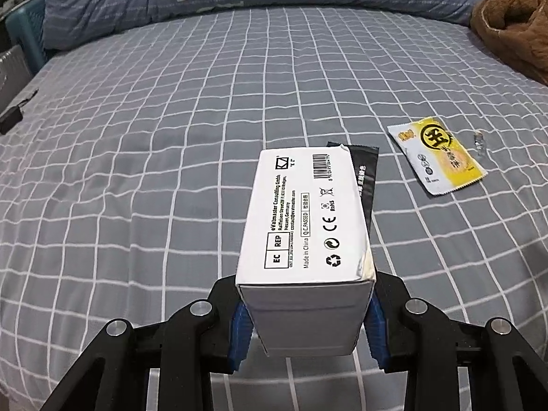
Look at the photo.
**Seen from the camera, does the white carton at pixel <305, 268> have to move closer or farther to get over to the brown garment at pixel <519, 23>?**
Farther.

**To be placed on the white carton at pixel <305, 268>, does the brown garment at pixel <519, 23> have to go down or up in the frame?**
Down.

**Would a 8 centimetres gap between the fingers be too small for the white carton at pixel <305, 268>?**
No.

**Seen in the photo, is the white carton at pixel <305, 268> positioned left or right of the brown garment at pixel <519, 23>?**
Left.

